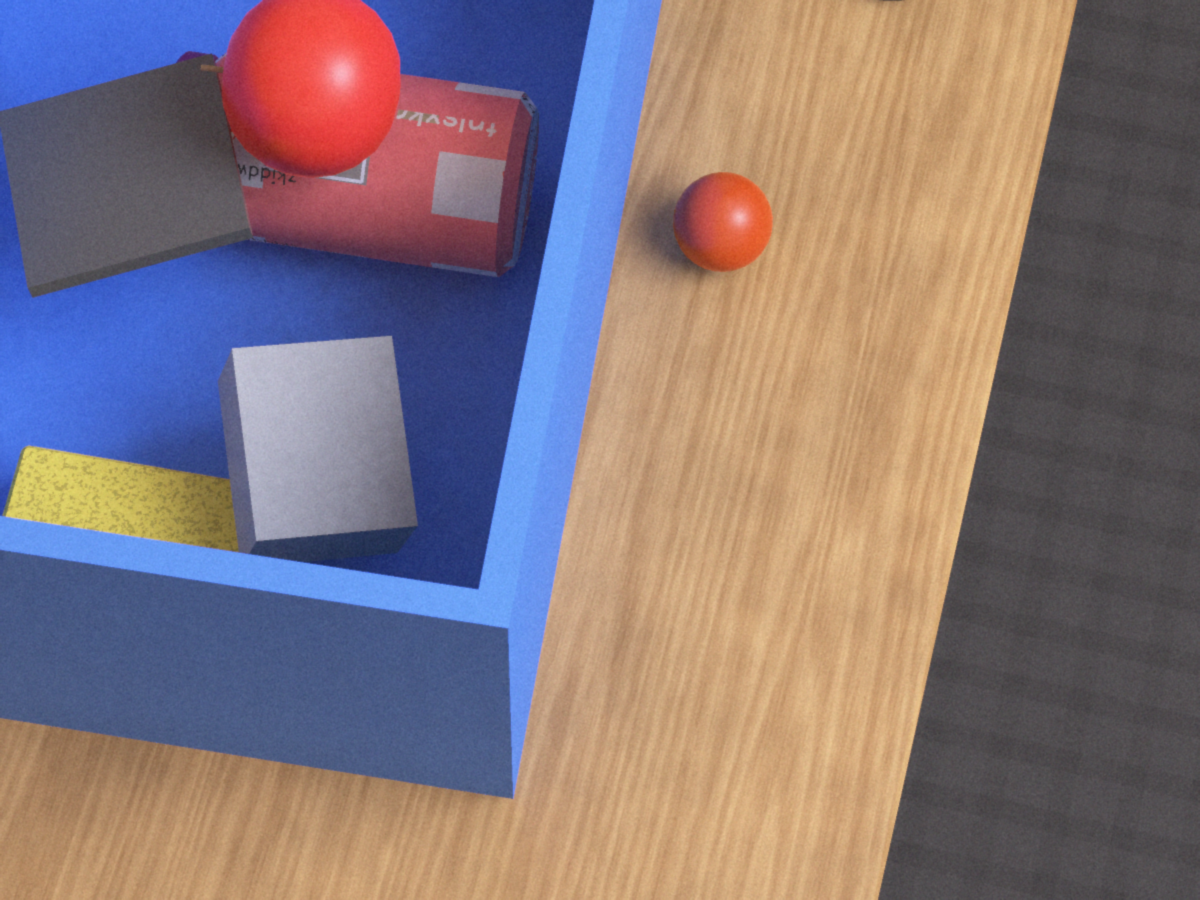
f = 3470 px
- How much distance separates the camera from the tile near (123, 176)? Roughly is fine.
- 1.4m
- What's the depth to the spot at pixel (244, 339)? Roughly is fine.
- 1.5m
- How far does the spot at pixel (861, 396) lie from the point of view of this shot? Roughly is fine.
- 1.5m
- The block near (317, 450) and the spot at pixel (297, 704): distance? Roughly is fine.
- 0.1m
- Guess how far the spot at pixel (297, 704) is from the lens. Roughly is fine.
- 1.3m
